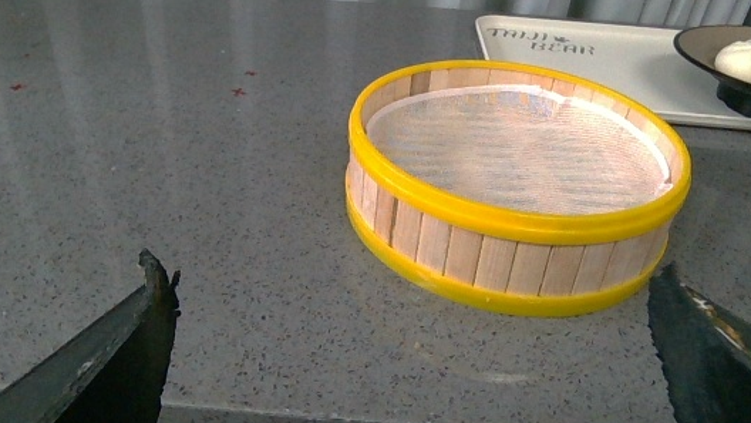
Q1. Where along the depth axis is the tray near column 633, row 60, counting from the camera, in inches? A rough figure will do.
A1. The depth is 27 in.

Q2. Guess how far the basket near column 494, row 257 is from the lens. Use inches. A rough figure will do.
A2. Around 12 in.

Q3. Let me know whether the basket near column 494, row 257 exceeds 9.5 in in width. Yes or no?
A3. no

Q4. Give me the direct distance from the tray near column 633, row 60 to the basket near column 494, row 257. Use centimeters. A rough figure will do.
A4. About 50 cm, straight-line.

